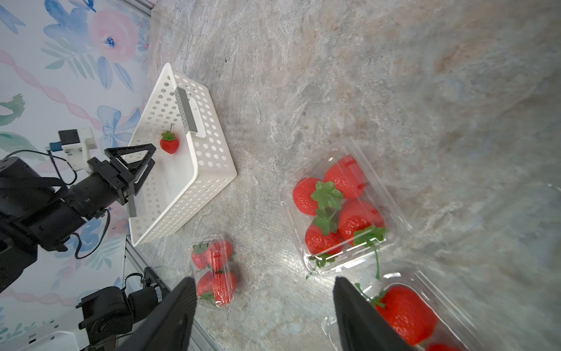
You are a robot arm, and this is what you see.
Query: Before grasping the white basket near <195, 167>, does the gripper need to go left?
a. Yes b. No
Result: a. Yes
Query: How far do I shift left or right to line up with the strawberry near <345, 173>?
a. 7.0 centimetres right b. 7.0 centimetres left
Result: a. 7.0 centimetres right
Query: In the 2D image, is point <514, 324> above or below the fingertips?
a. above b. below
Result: b. below
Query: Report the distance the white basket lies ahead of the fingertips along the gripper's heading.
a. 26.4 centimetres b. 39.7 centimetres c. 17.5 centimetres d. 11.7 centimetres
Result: c. 17.5 centimetres
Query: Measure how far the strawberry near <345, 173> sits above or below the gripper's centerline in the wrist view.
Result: 0.9 centimetres up
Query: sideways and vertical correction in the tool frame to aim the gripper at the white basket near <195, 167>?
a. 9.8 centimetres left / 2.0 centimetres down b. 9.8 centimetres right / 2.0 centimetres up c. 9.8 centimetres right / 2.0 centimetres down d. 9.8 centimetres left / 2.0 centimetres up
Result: a. 9.8 centimetres left / 2.0 centimetres down
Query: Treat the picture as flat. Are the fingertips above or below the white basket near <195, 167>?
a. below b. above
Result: a. below
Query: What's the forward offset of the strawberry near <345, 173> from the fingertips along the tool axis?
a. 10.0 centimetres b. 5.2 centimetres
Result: a. 10.0 centimetres
